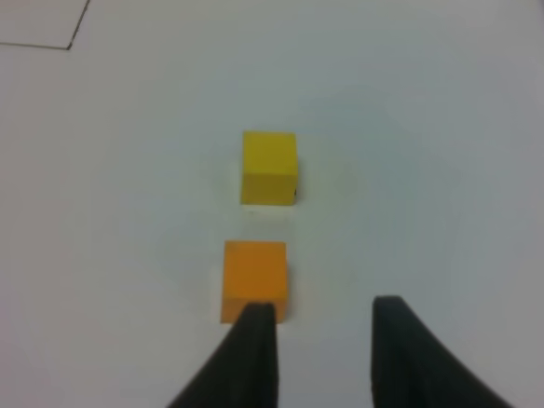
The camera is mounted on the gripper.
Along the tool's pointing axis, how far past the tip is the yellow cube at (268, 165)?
28.1 cm.

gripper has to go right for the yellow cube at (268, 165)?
No.

